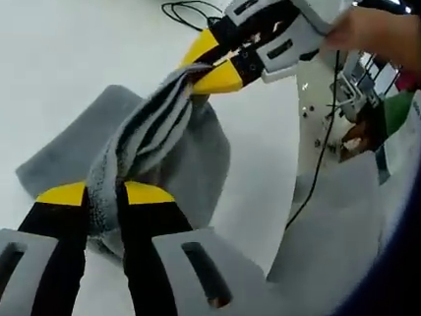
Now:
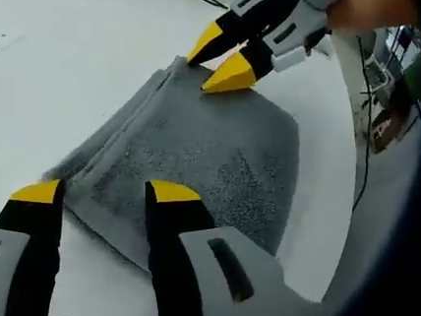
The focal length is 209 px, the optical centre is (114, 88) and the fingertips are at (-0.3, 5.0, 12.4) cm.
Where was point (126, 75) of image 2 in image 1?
[88, 86]
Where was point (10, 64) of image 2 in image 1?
out of view
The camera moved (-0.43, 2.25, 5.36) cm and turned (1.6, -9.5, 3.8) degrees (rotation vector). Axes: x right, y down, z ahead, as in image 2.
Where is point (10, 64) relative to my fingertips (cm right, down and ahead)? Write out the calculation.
Same point in image 1: out of view, so can't triangulate
Depth by eye ~ 27.0 cm
Right of the camera ~ -14.8 cm
Down from the camera ~ -3.4 cm
Offset = (right, down, depth) - fingertips = (-14.8, -3.4, 27.0) - (-0.3, 5.0, 12.4) = (-14.5, -8.4, 14.6) cm
Would closing now pinch that exact spot? no
